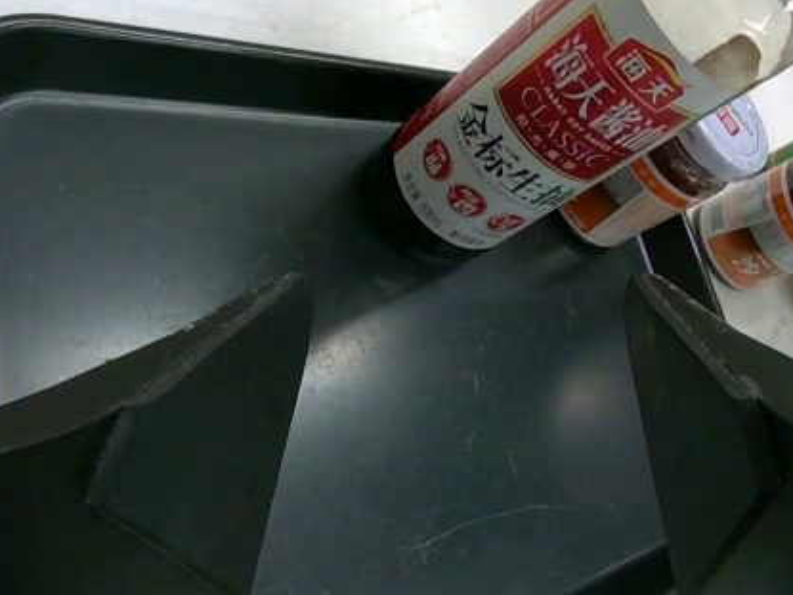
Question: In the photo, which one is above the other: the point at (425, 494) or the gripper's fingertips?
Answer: the gripper's fingertips

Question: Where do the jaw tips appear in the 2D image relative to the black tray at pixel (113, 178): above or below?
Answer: below

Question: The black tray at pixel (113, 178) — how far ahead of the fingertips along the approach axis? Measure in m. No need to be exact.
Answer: 0.09 m

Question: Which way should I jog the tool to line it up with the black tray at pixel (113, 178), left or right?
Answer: left

